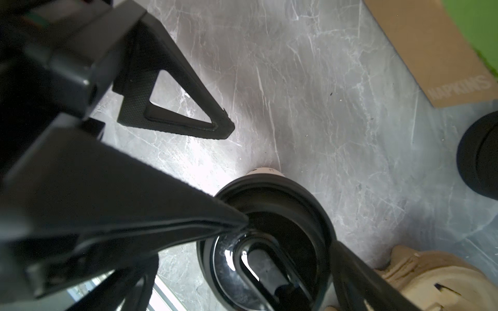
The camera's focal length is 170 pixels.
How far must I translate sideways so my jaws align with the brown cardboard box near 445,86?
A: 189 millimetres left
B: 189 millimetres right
B
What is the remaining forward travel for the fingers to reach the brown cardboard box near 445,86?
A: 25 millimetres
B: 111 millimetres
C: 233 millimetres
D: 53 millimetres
B
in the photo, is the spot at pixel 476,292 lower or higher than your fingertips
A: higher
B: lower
B
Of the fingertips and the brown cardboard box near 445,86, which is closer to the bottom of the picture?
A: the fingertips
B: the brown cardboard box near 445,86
A
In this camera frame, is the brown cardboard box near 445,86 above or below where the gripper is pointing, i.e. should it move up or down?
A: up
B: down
A
